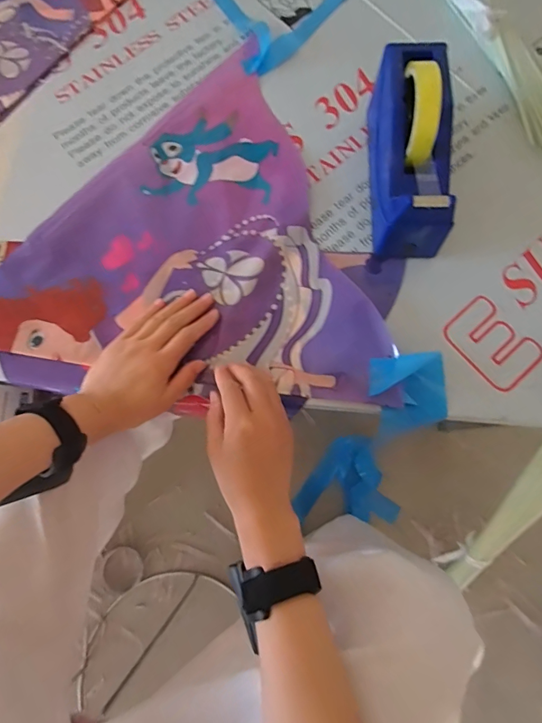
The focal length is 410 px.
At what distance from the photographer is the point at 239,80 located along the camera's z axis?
0.512m

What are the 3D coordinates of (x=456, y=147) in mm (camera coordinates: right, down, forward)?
(228, -264, 485)

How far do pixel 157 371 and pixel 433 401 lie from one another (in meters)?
0.275

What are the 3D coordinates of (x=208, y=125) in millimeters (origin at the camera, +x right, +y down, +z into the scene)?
(-79, -301, 502)

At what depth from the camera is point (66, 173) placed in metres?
0.500

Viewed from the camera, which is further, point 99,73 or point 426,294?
point 99,73

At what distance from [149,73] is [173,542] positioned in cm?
80.8

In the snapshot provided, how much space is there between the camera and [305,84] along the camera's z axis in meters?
0.510

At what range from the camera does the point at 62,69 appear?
20.90 inches

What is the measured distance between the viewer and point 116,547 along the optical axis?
0.832 metres

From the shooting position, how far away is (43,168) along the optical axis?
19.77 inches

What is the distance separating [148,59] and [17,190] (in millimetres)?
250

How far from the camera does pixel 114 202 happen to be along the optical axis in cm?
47.8

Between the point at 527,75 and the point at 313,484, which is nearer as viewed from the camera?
the point at 527,75

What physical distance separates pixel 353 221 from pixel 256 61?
0.860 feet

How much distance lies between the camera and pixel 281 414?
375mm

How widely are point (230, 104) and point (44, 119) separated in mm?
243

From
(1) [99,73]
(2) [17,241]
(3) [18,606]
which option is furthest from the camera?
(1) [99,73]

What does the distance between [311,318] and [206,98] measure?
1.068 feet

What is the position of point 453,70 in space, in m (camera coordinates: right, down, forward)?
(0.239, -0.382, 0.508)

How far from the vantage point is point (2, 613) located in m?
0.384

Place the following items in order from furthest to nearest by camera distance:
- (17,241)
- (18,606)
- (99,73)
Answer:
(99,73), (17,241), (18,606)

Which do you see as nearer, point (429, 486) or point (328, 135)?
point (328, 135)
